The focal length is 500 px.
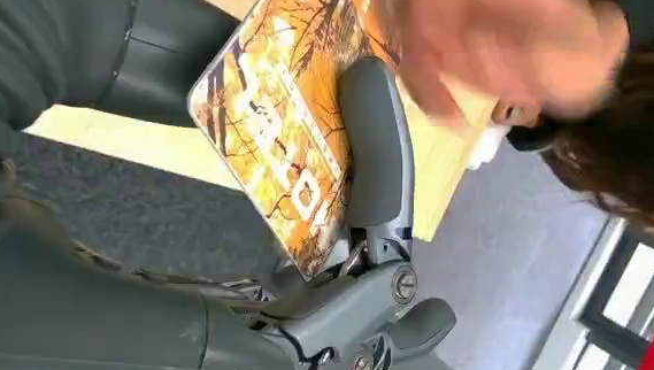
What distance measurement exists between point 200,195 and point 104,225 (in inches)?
10.18

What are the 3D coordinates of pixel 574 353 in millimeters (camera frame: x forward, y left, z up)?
(2784, -1413, -962)

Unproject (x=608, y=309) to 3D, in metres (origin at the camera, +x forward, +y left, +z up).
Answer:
(2.802, -1.633, -0.723)

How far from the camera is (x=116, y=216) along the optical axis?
128.0 centimetres

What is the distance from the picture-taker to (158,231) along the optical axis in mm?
1360

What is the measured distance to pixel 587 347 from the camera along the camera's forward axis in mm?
2791

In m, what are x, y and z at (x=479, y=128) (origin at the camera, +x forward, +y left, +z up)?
(0.568, -0.179, 0.066)

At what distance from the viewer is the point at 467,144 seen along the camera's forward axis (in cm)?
56.2

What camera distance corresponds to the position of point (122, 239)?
1.305m

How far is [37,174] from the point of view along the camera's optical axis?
3.751 ft

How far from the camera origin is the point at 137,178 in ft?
4.231

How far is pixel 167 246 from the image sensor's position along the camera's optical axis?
1385 millimetres

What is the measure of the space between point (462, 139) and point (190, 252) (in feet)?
3.478

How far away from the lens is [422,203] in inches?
21.73
